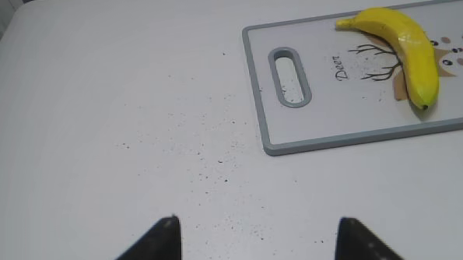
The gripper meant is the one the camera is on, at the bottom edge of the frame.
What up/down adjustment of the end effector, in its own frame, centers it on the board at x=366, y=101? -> It's 35 mm down.
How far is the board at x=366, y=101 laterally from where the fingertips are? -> Around 127 mm right.
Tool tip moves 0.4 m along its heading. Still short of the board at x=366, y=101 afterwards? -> no
